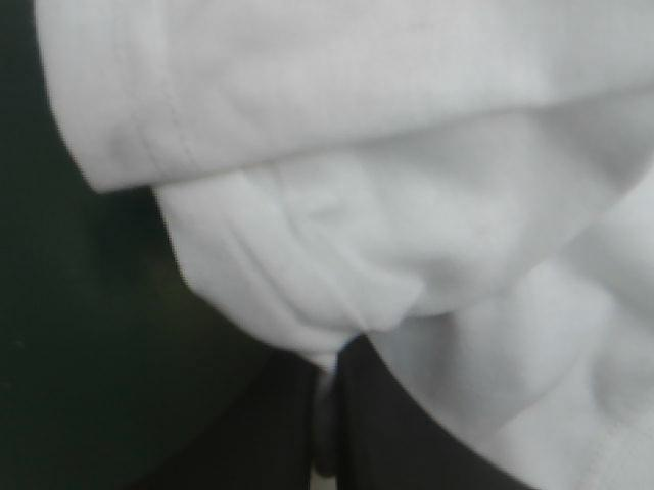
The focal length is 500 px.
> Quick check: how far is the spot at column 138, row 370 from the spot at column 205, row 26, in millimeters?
76 millimeters
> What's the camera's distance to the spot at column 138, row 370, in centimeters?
11.1 centimeters
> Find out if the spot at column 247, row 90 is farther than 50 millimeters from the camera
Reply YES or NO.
YES
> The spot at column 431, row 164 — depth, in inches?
3.5 inches
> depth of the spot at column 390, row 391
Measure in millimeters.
84 millimeters
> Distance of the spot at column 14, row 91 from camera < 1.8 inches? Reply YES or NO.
NO
